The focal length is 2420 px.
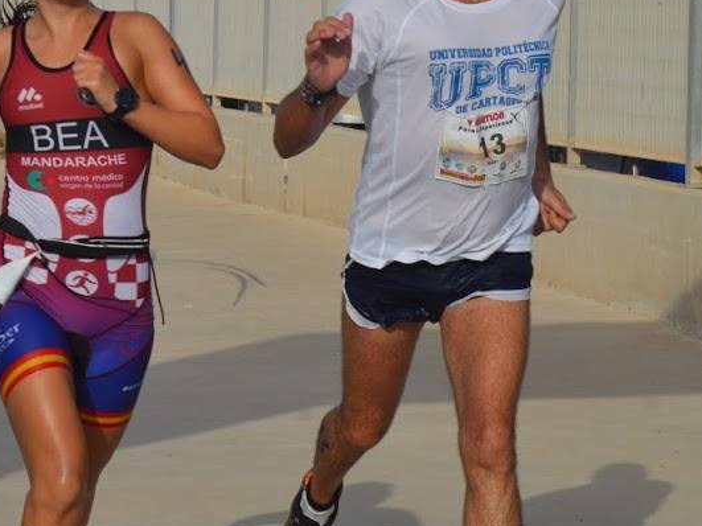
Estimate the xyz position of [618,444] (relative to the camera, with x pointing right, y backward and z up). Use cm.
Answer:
(96, -882, -66)

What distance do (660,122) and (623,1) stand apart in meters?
0.83

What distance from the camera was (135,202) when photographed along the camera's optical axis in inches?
216

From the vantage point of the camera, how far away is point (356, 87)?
222 inches

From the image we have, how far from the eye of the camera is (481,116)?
563 cm

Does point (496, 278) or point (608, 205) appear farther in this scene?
point (608, 205)

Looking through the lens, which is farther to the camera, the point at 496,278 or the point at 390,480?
the point at 390,480

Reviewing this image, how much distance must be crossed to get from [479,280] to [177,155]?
0.80m

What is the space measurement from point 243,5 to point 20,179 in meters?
15.1

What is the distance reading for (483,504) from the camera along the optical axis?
17.9 ft

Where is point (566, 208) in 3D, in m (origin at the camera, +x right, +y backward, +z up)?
(0.53, -5.94, 0.13)

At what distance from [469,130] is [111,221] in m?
0.86

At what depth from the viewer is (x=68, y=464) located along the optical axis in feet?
17.1

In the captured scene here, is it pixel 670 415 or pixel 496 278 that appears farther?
pixel 670 415

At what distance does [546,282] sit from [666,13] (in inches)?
75.2

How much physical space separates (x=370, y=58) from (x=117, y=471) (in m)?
3.15

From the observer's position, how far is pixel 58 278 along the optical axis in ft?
17.7

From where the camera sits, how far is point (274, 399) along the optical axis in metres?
9.87

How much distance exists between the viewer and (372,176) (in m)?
5.79

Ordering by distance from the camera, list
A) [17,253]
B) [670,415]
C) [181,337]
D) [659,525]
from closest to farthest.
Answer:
[17,253] < [659,525] < [670,415] < [181,337]

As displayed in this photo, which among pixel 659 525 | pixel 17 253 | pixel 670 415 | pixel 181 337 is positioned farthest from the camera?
pixel 181 337

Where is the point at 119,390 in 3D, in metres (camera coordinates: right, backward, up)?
(-0.52, -5.45, -0.29)

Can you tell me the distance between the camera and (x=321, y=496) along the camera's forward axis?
634cm
